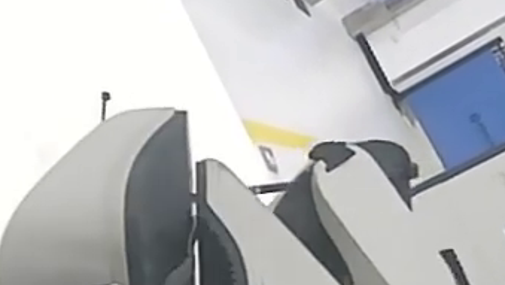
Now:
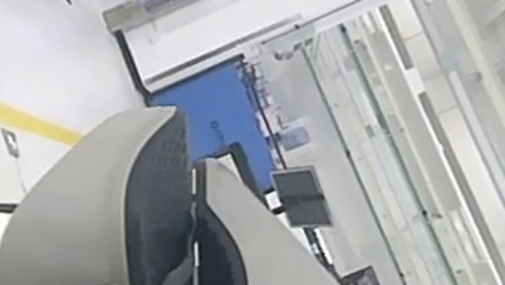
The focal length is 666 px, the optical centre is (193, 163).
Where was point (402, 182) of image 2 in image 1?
out of view
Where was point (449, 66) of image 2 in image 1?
out of view
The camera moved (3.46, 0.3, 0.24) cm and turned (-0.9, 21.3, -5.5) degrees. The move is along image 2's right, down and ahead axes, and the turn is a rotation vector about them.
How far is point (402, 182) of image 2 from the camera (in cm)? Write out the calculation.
In image 1: out of view, so can't triangulate
Estimated depth ≈ 567.6 cm
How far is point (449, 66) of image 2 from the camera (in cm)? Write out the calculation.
In image 1: out of view, so can't triangulate
Estimated depth ≈ 547.9 cm
